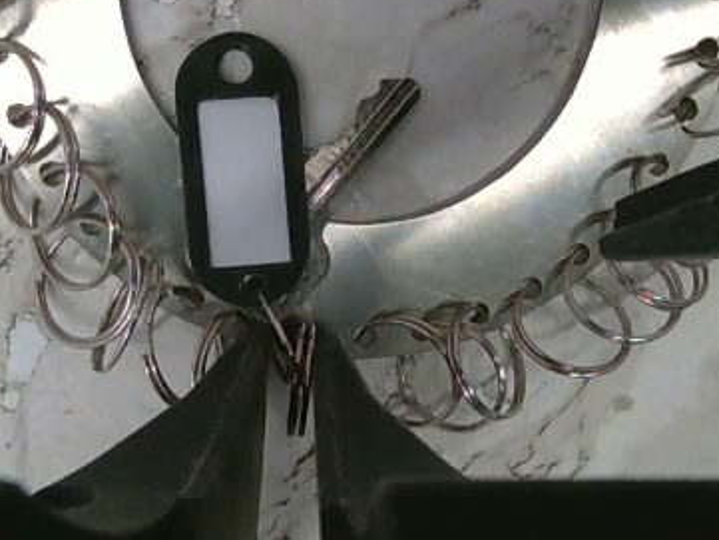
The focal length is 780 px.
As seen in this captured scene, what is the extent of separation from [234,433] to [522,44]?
9.1 centimetres

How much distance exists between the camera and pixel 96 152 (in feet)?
0.456

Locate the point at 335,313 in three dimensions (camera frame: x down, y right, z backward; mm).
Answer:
(8, -5, -153)

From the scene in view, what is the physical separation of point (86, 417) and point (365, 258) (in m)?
0.063

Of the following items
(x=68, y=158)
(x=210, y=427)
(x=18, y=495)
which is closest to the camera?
(x=18, y=495)

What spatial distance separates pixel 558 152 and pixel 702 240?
0.264 feet

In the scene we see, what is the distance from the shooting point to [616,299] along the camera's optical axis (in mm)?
160

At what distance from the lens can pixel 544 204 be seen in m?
0.153

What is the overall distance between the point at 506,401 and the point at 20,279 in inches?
3.89

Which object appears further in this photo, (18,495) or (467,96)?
(467,96)

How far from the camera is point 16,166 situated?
13.8cm

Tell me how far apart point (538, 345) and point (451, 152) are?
0.144 ft

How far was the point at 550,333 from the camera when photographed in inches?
6.31

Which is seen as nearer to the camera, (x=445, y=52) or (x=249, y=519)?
(x=249, y=519)

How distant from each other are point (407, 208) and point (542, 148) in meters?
0.028

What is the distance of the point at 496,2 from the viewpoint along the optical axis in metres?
0.142

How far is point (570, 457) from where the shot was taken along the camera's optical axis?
16.8 centimetres

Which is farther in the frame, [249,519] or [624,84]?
[624,84]

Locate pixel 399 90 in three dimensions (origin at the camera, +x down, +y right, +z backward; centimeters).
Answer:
(-3.3, 0.7, -14.3)

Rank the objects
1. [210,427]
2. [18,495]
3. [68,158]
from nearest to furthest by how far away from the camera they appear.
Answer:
[18,495], [210,427], [68,158]

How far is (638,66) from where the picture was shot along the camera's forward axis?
149 millimetres

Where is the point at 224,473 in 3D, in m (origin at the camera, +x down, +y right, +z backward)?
(0.022, -0.015, -0.083)

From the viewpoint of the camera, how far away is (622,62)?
148 millimetres
